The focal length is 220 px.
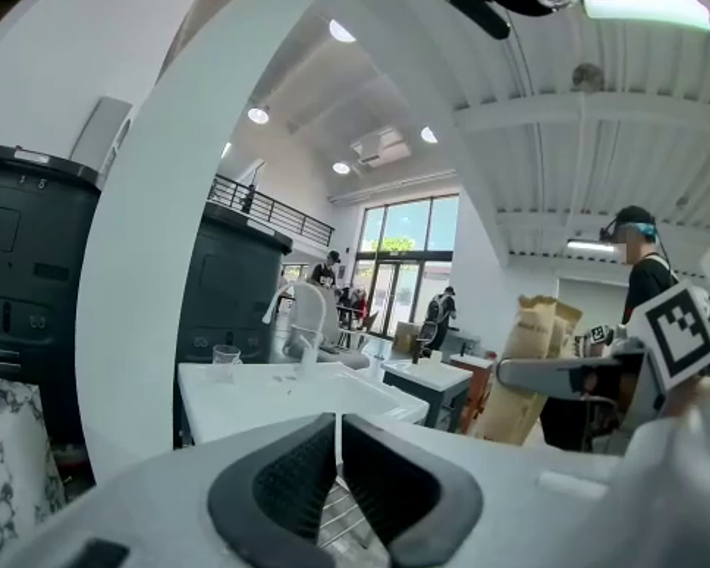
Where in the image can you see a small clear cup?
(226, 363)

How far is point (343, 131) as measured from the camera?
5.204 metres

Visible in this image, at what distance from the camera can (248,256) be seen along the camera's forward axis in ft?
2.703

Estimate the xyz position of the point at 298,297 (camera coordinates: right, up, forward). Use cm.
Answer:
(-39.9, -9.0, 153.2)

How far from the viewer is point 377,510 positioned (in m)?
0.062

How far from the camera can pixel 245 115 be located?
458.9 centimetres

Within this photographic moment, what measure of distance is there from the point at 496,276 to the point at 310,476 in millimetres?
5515

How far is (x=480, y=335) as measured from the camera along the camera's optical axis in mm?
4519

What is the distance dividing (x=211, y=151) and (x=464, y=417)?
2907mm

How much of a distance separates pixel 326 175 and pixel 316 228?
5.767 feet

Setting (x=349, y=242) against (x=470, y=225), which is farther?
(x=349, y=242)

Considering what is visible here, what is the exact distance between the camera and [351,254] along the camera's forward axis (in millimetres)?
7185

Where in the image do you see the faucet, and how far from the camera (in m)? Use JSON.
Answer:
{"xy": [310, 352], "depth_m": 0.802}

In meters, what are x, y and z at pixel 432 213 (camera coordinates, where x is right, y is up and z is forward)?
(2.163, 1.993, 6.055)

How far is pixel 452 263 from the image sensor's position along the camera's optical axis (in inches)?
205.83

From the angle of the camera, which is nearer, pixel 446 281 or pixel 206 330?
pixel 206 330

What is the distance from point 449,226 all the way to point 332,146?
3.930 m

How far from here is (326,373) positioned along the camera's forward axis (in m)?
0.889

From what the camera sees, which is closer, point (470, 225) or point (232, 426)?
point (232, 426)
